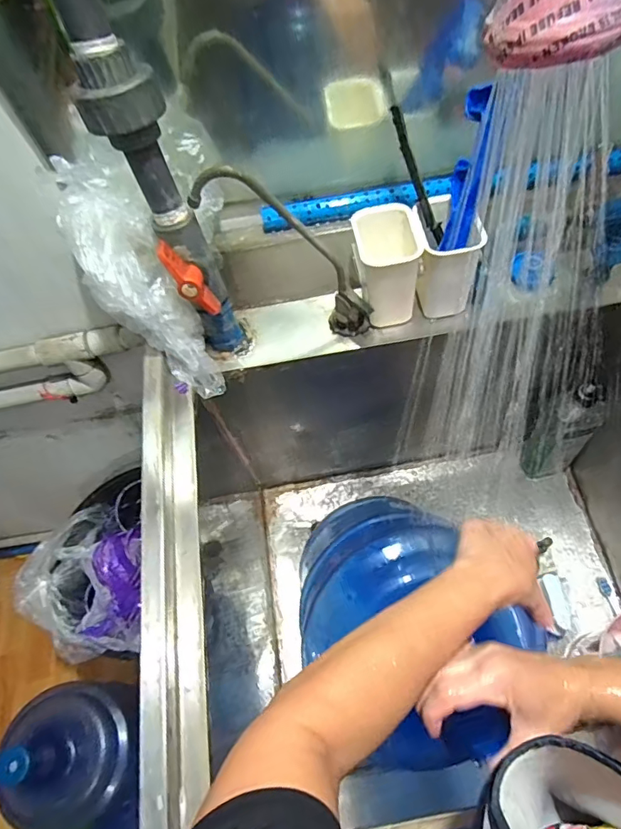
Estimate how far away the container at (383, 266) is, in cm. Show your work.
Opposite edges: (378, 205), (402, 325)
Actual size ≈ 15.0 cm
Size in the image = √((402 - 378)² + (325 - 205)²) = 122 px
Focal length ≈ 480 px
Distance from the camera = focal length × actual size / size in the image = 480 × 15.0 / 122 = 59.0 cm
